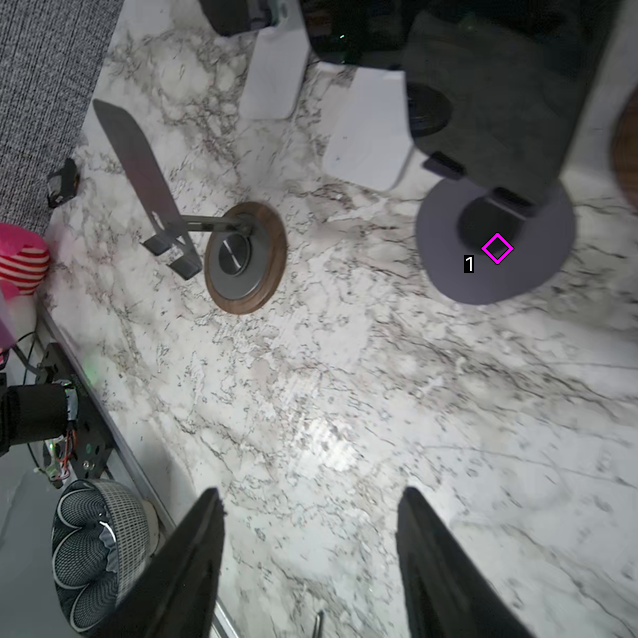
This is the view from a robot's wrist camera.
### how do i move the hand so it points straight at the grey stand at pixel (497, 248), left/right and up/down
109 millimeters to the right and 25 millimeters up, then it's aligned.

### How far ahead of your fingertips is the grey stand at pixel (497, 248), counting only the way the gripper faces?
The grey stand at pixel (497, 248): 140 millimeters.

